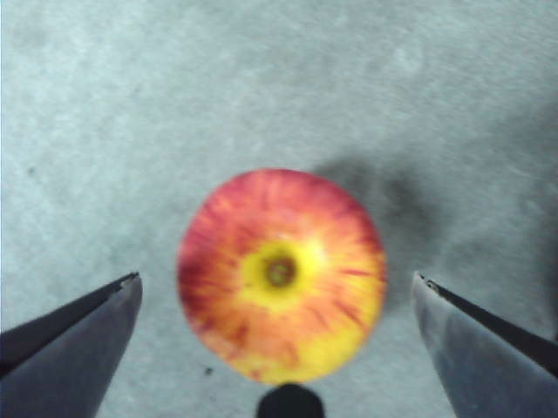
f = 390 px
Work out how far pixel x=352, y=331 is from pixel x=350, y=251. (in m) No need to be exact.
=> 0.02 m.
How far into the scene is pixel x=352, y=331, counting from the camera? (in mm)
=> 110 mm.
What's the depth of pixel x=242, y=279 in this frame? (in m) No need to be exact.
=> 0.12 m.
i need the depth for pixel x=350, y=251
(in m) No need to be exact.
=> 0.11 m.
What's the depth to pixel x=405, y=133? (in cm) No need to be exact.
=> 17 cm.
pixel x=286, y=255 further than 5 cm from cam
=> Yes.
